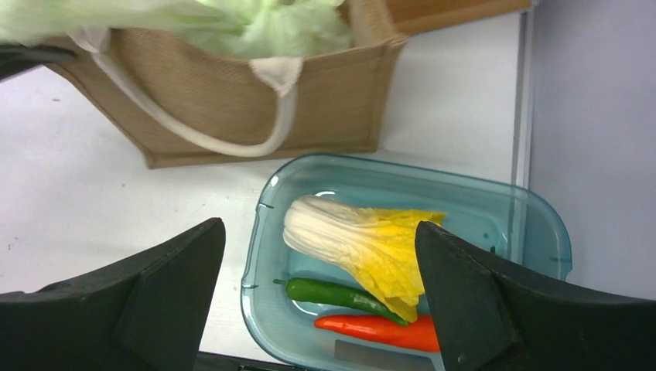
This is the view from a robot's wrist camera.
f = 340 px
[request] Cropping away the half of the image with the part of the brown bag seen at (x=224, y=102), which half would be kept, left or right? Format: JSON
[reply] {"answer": "right"}
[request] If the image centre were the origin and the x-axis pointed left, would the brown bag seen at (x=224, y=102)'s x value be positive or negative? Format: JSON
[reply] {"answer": "positive"}
